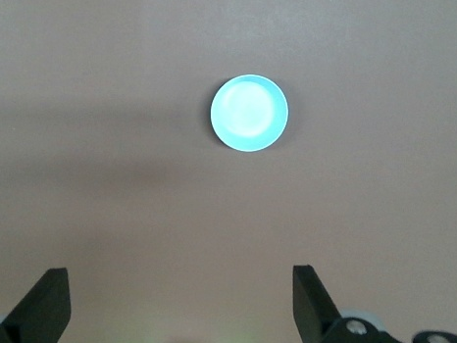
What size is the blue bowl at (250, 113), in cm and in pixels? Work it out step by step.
Actual span ≈ 12.5 cm
Opposite edges: (210, 113), (288, 113)
Apparent span = 288 − 210 = 78 px
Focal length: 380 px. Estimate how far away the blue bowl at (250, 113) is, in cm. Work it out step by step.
Distance = focal length × actual span ÷ apparent span = 380 × 12.5 ÷ 78 = 60.9 cm
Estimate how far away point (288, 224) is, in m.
0.68
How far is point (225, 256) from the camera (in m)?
0.69
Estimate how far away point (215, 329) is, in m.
0.72
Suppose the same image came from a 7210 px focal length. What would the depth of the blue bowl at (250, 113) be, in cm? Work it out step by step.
Distance = focal length × actual span ÷ apparent span = 7210 × 12.5 ÷ 78 = 1155.4 cm
